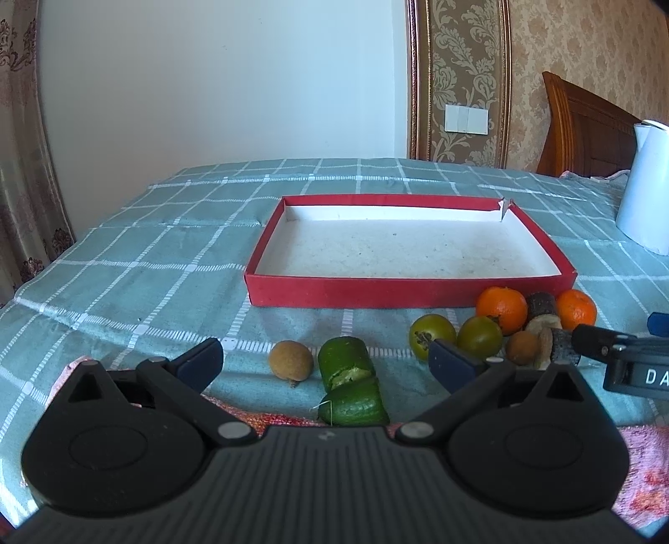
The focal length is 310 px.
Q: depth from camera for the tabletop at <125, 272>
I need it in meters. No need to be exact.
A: Depth: 0.32 meters.
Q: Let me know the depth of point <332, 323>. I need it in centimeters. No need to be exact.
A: Approximately 25 centimeters.
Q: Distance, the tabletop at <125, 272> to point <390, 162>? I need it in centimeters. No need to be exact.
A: It's about 57 centimeters.
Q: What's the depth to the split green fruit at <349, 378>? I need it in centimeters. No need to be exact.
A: It's about 17 centimeters away.
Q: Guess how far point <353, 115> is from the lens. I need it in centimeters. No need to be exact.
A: That's 88 centimeters.
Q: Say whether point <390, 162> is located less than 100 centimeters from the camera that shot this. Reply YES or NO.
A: YES
